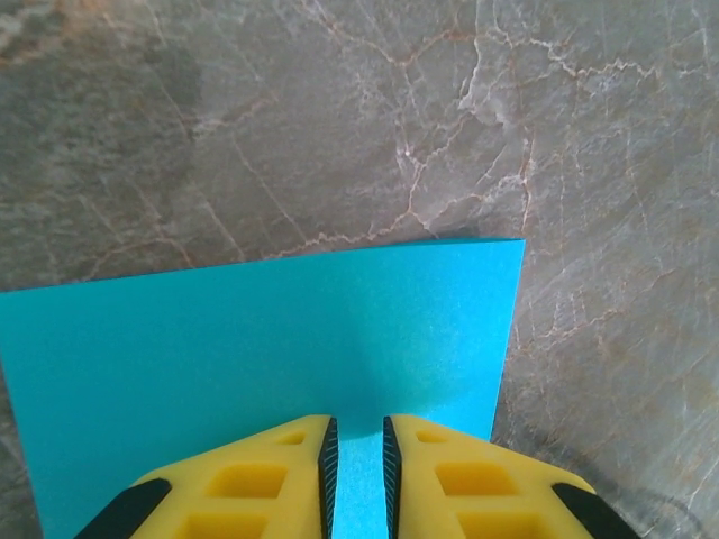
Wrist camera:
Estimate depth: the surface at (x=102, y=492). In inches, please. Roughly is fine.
About 3 in.

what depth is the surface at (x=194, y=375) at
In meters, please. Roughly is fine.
About 0.07 m.

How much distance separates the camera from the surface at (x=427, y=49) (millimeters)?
About 79 mm.

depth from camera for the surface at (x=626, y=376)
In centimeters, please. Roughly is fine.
About 15 cm.

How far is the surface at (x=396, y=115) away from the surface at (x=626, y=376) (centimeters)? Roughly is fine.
About 13 cm.

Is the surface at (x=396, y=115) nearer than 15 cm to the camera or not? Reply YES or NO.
YES.

